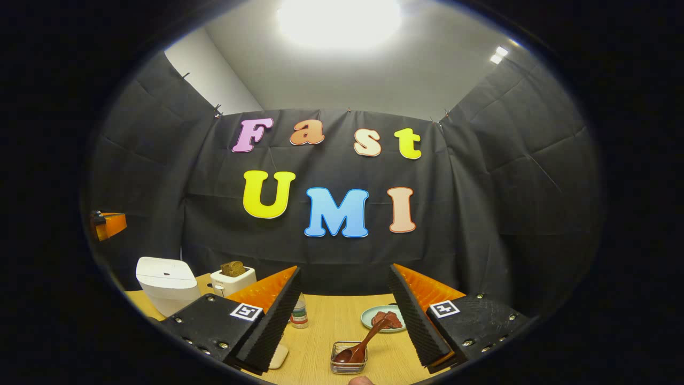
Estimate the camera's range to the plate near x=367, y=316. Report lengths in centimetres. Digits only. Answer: 49.9
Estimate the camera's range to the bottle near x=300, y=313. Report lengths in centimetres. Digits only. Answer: 40.7
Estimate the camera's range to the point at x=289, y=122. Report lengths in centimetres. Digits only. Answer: 113.9
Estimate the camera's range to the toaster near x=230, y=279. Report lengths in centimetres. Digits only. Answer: 45.8
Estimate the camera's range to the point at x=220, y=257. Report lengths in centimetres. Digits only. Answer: 83.9
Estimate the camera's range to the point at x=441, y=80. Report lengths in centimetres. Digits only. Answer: 165.1
